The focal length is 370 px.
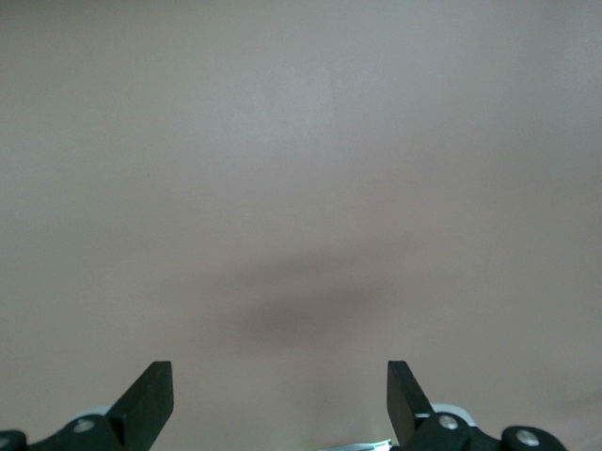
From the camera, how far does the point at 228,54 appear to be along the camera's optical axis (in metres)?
0.563

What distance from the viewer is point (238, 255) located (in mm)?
615

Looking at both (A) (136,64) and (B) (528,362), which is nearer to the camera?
(A) (136,64)

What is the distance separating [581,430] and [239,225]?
0.744m

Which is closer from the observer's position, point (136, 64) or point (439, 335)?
point (136, 64)

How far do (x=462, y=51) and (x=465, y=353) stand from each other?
0.514m

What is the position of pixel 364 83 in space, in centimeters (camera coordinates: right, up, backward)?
(9.6, 23.2, -57.4)

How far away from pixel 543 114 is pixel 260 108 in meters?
0.459

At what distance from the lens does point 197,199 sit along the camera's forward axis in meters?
0.598

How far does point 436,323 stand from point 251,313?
12.86 inches

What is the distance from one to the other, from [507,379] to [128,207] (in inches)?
28.95

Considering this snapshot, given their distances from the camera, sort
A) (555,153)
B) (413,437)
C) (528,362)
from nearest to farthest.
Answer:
1. (413,437)
2. (555,153)
3. (528,362)

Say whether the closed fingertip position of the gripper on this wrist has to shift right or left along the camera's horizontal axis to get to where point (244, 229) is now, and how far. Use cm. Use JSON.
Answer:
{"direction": "left", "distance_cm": 8.9}

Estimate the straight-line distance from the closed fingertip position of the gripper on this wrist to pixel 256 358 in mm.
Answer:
514

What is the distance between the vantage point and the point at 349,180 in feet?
1.964

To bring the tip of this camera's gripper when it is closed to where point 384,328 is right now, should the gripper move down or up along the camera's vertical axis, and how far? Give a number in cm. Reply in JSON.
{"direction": "down", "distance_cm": 11.2}

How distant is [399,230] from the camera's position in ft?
2.014

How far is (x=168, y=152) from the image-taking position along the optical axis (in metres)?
0.585

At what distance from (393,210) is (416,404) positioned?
0.513 m

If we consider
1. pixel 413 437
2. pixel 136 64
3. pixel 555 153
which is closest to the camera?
pixel 413 437

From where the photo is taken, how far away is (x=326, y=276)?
624mm

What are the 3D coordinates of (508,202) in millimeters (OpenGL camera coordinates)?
(345, 46, -611)

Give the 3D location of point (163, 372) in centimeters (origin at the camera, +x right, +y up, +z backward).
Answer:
(-5.5, -5.6, -14.3)

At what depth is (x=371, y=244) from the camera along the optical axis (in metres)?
0.617

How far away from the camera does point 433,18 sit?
561mm

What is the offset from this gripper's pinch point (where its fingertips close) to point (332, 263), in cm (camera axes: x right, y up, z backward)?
(5.9, 0.5, -45.6)

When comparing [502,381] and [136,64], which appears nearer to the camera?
[136,64]
